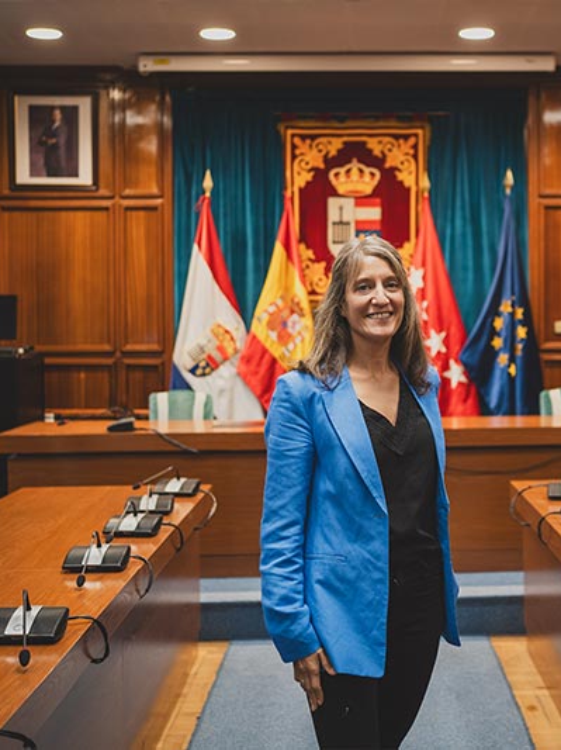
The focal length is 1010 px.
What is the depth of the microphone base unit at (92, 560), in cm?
253.1
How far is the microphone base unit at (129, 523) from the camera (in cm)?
294.3
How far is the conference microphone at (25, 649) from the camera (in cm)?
180.0
